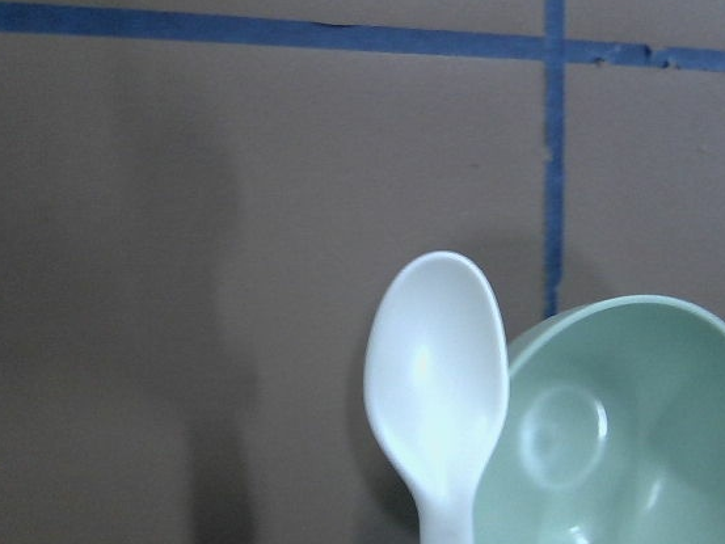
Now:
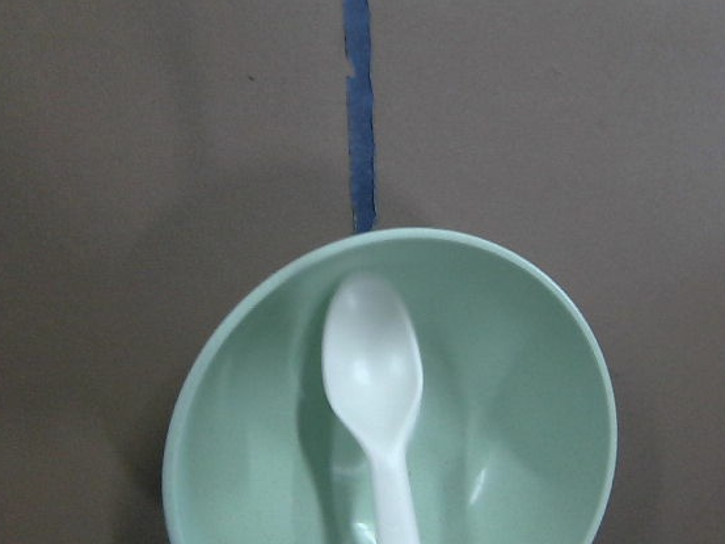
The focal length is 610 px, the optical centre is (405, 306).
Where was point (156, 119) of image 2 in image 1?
[406, 201]
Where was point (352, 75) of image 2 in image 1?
[549, 160]
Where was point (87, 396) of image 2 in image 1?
[349, 422]
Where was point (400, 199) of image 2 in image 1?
[582, 259]
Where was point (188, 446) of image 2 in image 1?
hidden
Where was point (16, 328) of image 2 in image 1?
[301, 368]
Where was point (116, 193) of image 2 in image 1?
[375, 260]
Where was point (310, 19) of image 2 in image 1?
[519, 116]
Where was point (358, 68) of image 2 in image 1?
[554, 154]
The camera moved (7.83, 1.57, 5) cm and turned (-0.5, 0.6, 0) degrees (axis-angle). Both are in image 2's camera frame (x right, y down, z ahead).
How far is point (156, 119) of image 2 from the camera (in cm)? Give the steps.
Match in image 1: (406, 201)
Lens distortion: small
Without the rotation = (406, 201) rotated by (0.5, -0.6, 0) degrees = (400, 196)
Disparity in x = 400 - 156 = 244 px
Pixels from centre = 400 - 405 = -5 px
Depth = (focal length * move right - pixels from centre * move ahead) / disparity = (610 * 7.83 - (-5) * 5) / 244 = (4776.3 - (-25)) / 244 = 4801.3 / 244 = 19.7 cm
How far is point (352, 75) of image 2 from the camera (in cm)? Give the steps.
Match in image 1: (549, 160)
Lens distortion: small
Without the rotation = (549, 160) rotated by (0.5, -0.6, 0) degrees = (543, 155)
Disparity in x = 543 - 352 = 191 px
Pixels from centre = 543 - 405 = 138 px
Depth = (focal length * move right - pixels from centre * move ahead) / disparity = (610 * 7.83 - 138 * 5) / 191 = (4776.3 - 690) / 191 = 4086.3 / 191 = 21.4 cm
